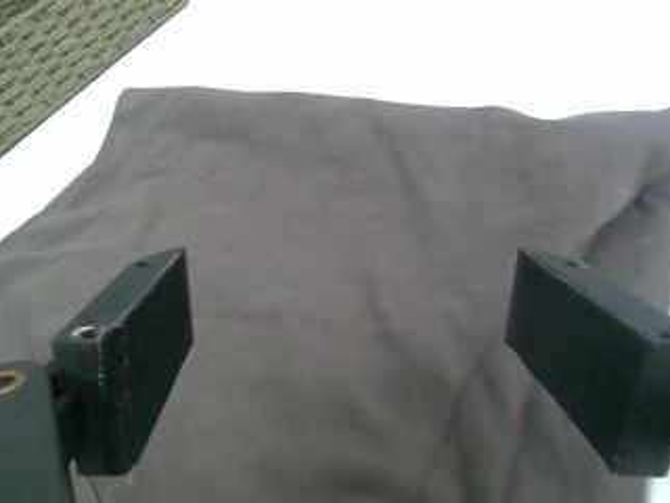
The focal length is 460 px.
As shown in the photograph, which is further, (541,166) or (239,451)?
(541,166)

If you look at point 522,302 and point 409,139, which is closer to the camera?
point 522,302

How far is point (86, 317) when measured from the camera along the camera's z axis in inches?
2.75

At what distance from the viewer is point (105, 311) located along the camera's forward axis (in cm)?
7.2

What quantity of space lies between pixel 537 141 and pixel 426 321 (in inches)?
3.63

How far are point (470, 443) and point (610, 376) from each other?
63 millimetres

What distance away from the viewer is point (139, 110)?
0.281 m

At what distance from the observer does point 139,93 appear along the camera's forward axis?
286 mm

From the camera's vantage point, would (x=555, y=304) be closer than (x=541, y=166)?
Yes

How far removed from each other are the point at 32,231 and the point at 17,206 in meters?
0.058

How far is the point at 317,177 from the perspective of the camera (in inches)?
8.39

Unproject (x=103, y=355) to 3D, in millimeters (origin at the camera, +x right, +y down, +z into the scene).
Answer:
(-34, 15, 64)

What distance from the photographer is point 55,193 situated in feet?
0.961

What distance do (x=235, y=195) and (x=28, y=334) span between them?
116 millimetres

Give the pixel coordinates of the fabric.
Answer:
(367,229)

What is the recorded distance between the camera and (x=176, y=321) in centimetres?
9.4

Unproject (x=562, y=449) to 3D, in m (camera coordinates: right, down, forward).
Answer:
(0.058, 0.051, 0.121)

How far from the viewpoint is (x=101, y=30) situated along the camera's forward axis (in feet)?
1.380
